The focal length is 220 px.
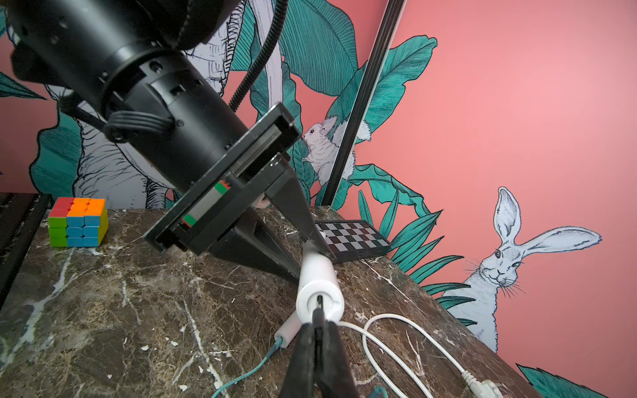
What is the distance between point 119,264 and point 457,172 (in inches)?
28.02

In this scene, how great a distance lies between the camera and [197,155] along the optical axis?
0.397 ft

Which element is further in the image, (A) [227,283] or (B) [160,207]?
(B) [160,207]

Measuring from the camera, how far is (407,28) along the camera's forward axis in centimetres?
63.9

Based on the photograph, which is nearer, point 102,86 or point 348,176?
point 102,86

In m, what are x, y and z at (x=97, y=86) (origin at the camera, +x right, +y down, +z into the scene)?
(-0.106, -0.054, 0.108)

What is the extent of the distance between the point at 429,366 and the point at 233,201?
443 millimetres

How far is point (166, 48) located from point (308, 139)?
0.607 metres

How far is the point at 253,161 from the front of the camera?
0.126 metres

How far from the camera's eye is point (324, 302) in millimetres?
116

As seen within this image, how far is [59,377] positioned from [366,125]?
0.796m

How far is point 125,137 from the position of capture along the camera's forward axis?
0.120m

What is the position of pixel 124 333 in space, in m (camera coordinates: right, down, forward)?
(-0.240, 0.150, 0.279)

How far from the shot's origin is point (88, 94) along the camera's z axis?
11.2 cm

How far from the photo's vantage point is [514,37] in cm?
46.7

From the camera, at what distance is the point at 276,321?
36.3 cm

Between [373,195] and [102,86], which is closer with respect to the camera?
[102,86]
